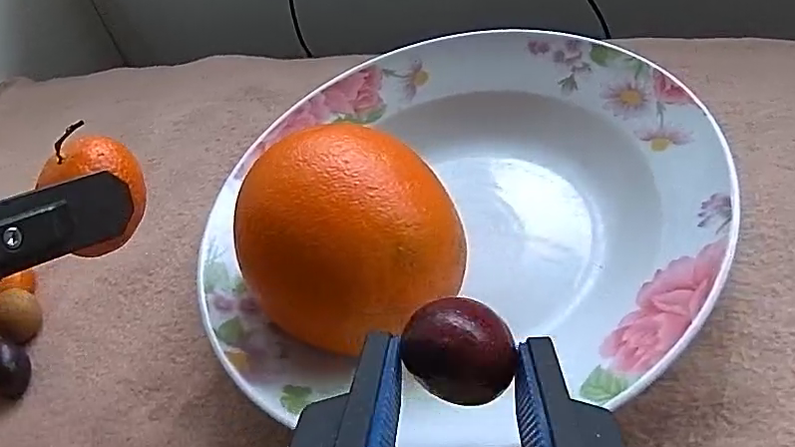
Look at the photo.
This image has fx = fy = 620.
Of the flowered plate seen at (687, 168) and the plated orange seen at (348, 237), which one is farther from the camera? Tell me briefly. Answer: The flowered plate, by depth.
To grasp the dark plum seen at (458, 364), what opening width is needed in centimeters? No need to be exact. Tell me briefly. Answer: roughly 2 centimeters
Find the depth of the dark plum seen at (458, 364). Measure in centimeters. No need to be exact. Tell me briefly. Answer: Depth: 11 centimeters.
